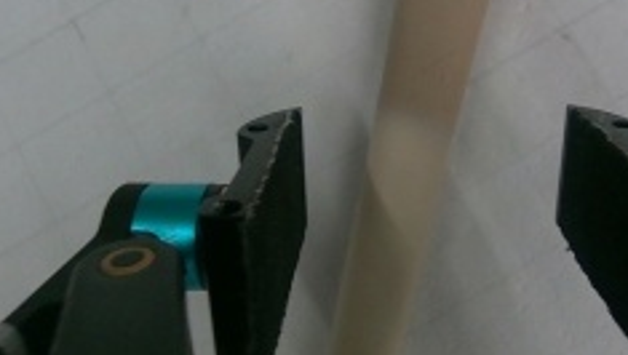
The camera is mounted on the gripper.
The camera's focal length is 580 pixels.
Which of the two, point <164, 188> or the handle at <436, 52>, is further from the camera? The handle at <436, 52>
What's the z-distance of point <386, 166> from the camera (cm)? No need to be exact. 12 cm
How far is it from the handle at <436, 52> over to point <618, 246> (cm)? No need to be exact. 6 cm
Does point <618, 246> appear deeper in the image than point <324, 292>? No
